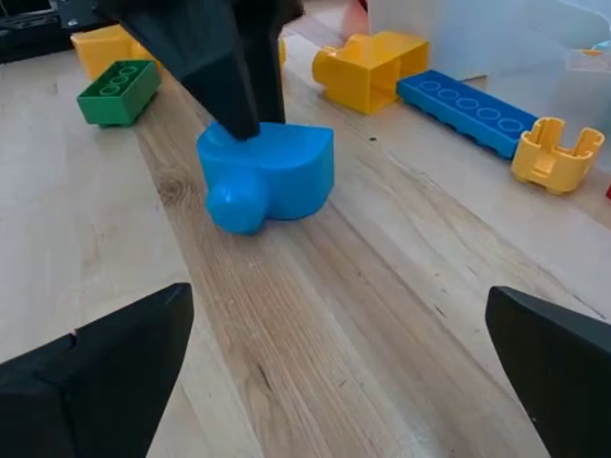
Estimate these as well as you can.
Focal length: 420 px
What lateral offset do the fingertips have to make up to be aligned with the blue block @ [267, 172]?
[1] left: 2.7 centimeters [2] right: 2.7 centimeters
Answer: [1]
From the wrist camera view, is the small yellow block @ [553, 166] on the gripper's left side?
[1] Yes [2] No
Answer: [2]
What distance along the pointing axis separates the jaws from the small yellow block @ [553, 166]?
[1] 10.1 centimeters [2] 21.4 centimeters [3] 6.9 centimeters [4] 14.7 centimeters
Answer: [1]
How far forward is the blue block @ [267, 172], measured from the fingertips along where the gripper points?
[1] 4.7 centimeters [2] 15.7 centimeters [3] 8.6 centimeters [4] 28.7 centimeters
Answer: [3]
